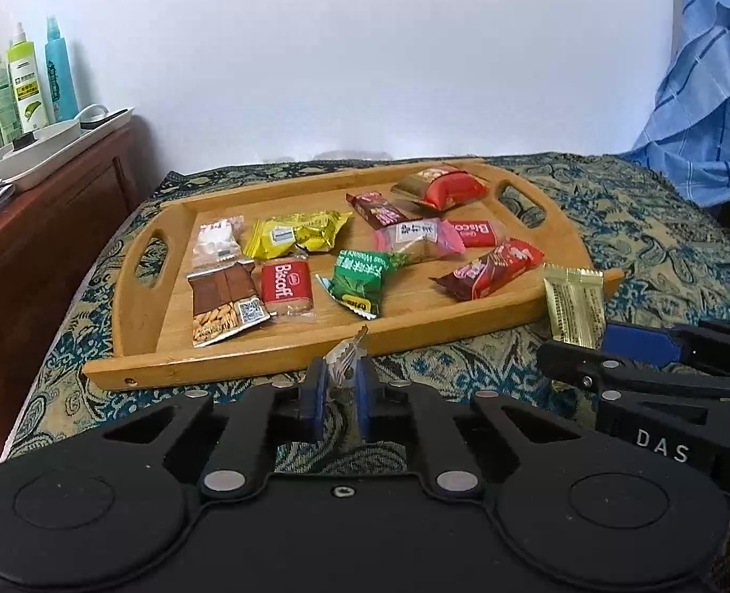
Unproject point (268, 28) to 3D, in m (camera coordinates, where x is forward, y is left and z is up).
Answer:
(0.475, 0.138, 0.392)

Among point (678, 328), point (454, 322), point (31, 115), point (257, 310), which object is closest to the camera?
point (678, 328)

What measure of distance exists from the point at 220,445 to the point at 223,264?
0.225m

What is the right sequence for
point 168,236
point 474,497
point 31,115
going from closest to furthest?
point 474,497
point 168,236
point 31,115

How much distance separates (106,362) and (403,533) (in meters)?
0.225

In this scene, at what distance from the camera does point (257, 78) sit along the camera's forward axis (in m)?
0.520

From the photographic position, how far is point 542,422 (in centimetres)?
8.1

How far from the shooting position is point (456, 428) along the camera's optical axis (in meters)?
0.081

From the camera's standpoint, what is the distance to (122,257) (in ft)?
1.224

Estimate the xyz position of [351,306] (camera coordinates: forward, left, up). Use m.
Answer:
(0.246, 0.008, -0.006)

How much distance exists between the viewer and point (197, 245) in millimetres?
315

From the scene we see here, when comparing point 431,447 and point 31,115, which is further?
point 31,115

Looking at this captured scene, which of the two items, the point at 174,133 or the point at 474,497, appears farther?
the point at 174,133

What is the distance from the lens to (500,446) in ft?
0.248

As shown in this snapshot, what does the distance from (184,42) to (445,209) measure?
468 millimetres

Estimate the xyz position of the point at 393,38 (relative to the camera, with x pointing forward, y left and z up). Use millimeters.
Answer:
(504, -48, 384)

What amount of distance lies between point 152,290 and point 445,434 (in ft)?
0.869

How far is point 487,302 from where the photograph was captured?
235mm

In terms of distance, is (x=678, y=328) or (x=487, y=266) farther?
(x=487, y=266)

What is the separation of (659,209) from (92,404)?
0.636m

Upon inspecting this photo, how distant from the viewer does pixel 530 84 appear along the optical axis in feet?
1.834

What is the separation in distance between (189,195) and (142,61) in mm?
256

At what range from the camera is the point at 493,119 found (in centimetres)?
59.3
